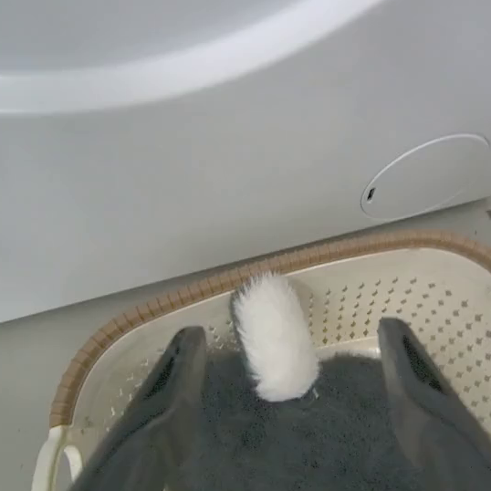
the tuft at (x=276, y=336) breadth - 1.8 inches
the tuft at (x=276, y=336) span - 3.3 inches
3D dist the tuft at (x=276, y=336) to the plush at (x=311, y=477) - 3.5 inches
